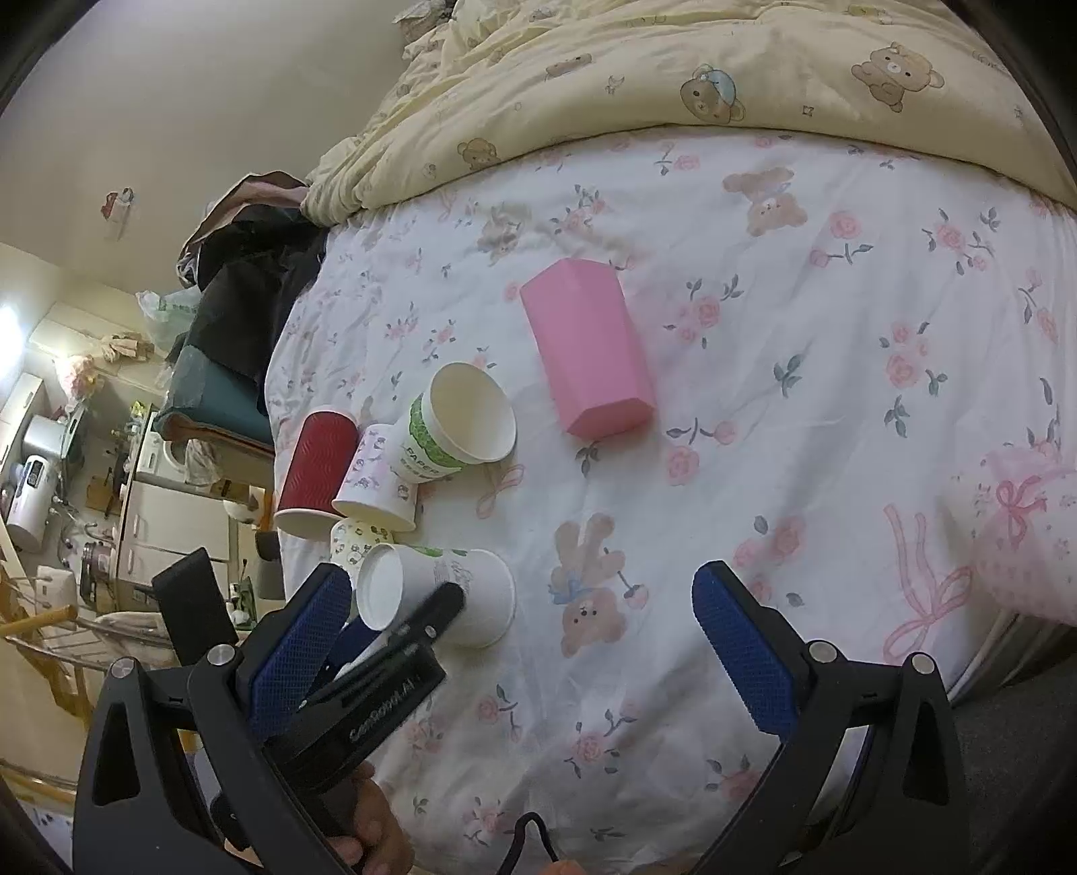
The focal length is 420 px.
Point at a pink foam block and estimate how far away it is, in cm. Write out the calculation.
Pixel: (577, 314)
Opposite edges: (542, 361), (635, 331)
Apparent span = sqrt((635 - 542)^2 + (361 - 331)^2) = 98 px
Physical span ≈ 5.5 cm
Distance from the camera = focal length * physical span / apparent span = 420 * 5.5 / 98 = 23.6 cm
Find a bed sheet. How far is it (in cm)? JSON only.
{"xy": [854, 320], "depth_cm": 15.1}
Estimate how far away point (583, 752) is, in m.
0.171
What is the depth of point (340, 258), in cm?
66.5
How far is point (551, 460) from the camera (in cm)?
26.4
